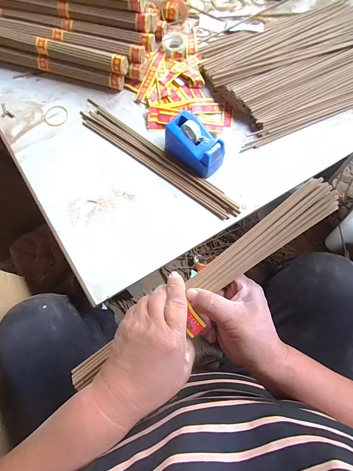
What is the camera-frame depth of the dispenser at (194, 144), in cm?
43.4
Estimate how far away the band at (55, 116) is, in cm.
48.9
